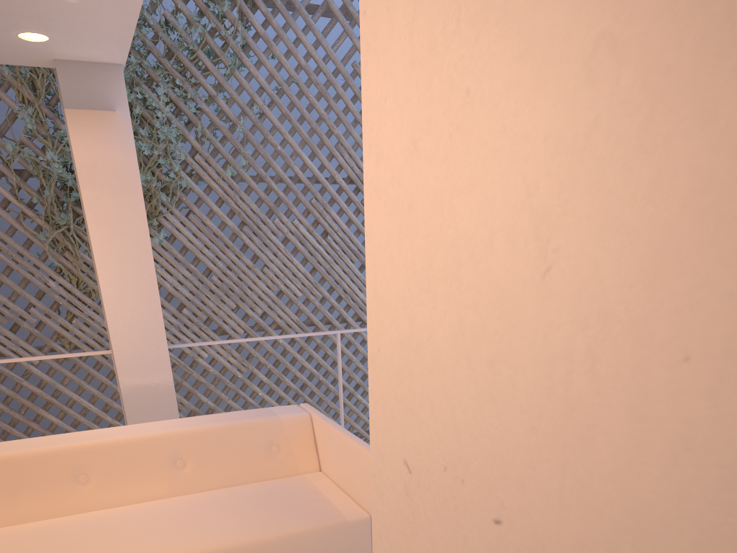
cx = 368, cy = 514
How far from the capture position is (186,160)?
295cm

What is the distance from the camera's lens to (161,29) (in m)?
2.67

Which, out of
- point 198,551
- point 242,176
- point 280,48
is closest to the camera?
point 198,551

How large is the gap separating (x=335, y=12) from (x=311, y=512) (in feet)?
10.2

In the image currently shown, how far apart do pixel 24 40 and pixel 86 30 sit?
165 mm

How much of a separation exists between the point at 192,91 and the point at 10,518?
8.40 feet

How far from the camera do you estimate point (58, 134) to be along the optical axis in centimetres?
261

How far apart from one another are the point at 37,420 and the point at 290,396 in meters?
2.30

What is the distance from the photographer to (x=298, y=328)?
355 centimetres

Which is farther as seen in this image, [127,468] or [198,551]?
[127,468]

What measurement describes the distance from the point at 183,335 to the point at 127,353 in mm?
1677

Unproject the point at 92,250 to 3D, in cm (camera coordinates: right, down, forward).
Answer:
(-75, -72, 162)

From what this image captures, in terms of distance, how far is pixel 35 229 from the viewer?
9.15ft

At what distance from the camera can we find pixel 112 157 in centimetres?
149

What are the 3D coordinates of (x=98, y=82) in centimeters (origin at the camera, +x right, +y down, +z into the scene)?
(-65, -104, 143)

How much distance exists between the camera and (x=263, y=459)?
1.54m

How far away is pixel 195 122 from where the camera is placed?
2912 millimetres

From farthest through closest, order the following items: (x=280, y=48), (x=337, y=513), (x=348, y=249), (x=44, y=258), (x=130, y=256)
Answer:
(x=280, y=48)
(x=348, y=249)
(x=44, y=258)
(x=130, y=256)
(x=337, y=513)

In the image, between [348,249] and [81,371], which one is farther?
[81,371]

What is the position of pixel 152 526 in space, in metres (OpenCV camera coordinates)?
(-0.46, 0.03, 1.28)

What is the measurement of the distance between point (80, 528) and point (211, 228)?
2.41 m

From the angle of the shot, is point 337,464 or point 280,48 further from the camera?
point 280,48

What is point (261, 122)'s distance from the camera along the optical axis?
3.12 metres
